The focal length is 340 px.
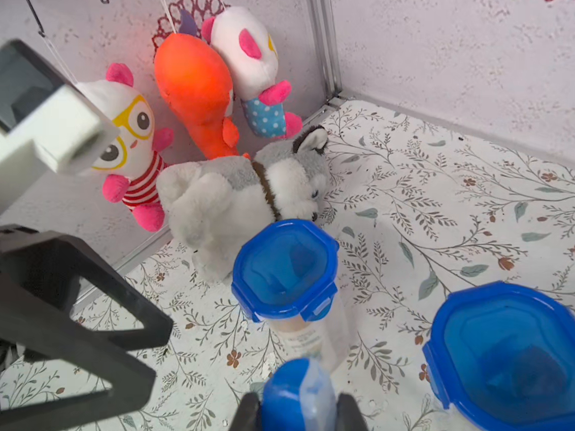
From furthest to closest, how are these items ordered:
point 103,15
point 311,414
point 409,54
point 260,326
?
1. point 409,54
2. point 103,15
3. point 260,326
4. point 311,414

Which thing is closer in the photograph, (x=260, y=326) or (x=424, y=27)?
(x=260, y=326)

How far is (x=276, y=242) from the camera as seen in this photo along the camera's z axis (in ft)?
0.947

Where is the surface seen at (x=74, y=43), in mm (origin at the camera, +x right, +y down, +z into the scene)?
(-266, -200, 440)

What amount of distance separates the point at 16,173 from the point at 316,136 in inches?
13.81

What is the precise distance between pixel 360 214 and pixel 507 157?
0.725 ft

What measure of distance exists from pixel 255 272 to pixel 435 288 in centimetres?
22.3

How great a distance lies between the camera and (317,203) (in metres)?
0.490

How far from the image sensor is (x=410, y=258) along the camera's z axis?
0.412 m

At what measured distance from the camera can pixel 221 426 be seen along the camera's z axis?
13.67 inches

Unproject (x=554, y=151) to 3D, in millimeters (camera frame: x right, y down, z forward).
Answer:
(382, -84, 474)

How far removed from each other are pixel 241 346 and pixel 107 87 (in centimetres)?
33.8

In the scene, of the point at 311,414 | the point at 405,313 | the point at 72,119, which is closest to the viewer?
the point at 311,414

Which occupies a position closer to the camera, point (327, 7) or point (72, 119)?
point (72, 119)

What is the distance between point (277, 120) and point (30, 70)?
447 millimetres

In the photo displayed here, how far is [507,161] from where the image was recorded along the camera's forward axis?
0.467 meters

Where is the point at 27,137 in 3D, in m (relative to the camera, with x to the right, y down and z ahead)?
(-0.107, -0.030, 0.144)

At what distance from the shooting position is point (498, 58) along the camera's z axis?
1.521 feet

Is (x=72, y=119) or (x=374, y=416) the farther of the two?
(x=374, y=416)

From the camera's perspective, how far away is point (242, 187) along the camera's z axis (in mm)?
429

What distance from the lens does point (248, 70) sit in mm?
500

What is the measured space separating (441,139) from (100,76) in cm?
50.4

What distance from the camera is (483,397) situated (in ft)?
0.580
